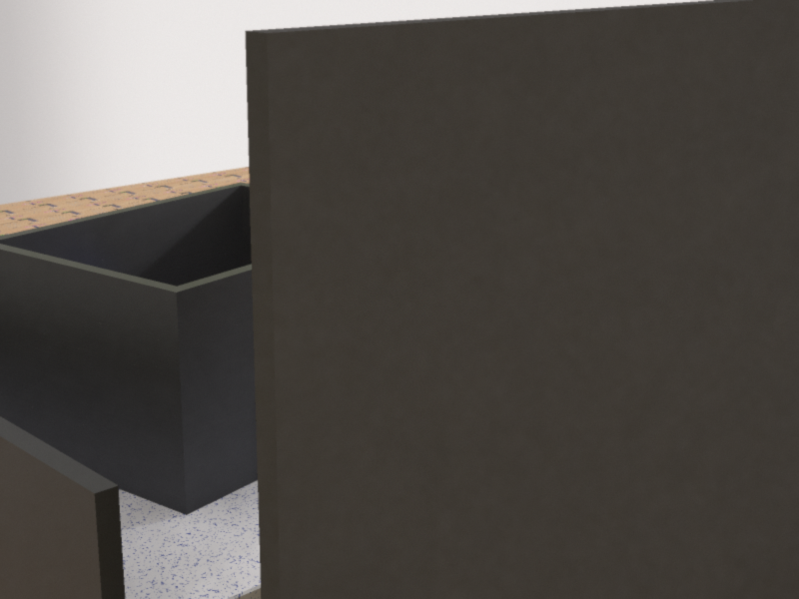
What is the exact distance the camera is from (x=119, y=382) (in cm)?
121.2

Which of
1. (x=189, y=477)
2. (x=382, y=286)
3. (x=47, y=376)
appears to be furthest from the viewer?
(x=47, y=376)

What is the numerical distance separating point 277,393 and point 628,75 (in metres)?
0.371

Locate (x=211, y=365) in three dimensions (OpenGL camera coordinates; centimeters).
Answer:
(-17.7, -6.2, -118.8)

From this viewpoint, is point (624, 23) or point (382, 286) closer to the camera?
point (382, 286)

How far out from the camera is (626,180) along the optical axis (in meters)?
0.956

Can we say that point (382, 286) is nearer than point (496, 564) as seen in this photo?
Yes

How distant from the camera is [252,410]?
1.247m

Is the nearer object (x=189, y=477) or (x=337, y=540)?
(x=337, y=540)

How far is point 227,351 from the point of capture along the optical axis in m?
1.203

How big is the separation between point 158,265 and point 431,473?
722 millimetres

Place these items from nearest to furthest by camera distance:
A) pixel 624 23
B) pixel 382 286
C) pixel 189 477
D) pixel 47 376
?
1. pixel 382 286
2. pixel 624 23
3. pixel 189 477
4. pixel 47 376

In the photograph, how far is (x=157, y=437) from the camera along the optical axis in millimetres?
1197

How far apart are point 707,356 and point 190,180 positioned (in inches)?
226.22

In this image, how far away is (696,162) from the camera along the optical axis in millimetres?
1017

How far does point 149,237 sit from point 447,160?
74.3cm

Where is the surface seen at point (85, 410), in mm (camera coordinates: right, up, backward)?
(-312, -111, -1255)

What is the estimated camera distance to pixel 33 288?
4.133 feet

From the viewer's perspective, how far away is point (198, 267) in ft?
5.113

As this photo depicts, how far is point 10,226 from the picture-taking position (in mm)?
5616

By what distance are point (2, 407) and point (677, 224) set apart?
0.743 metres

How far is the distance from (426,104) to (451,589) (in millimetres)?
355

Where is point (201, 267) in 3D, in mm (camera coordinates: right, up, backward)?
(-245, 40, -1563)
